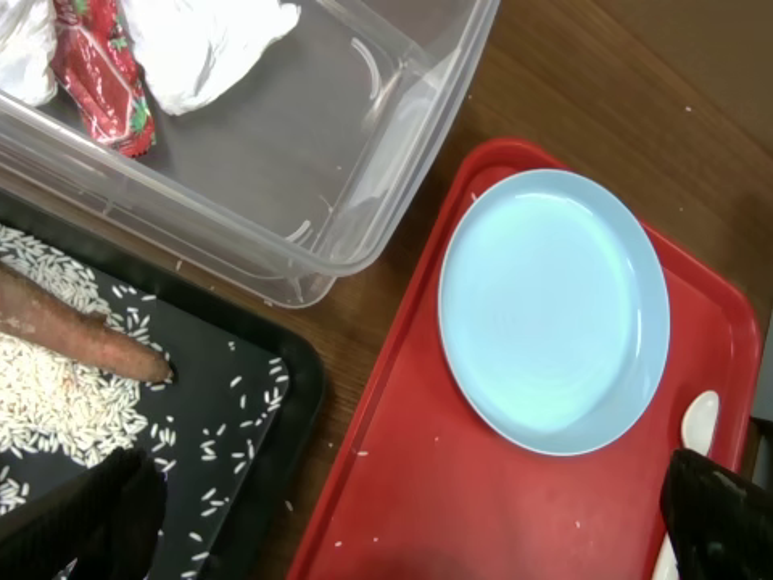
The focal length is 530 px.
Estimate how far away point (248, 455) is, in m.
0.270
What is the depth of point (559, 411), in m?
0.345
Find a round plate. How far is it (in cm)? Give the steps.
Pixel: (553, 314)
Opposite edges: (553, 169), (553, 455)
Size in pixels = 455 - 169 = 286 px
Actual size ~ 18.5 cm
Distance from the camera = focal length * actual size / size in pixels = 530 * 18.5 / 286 = 34.3 cm
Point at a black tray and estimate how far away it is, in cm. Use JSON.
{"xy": [289, 408], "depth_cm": 27.8}
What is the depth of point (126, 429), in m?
0.248
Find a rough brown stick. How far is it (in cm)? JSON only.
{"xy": [26, 306], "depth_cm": 21.8}
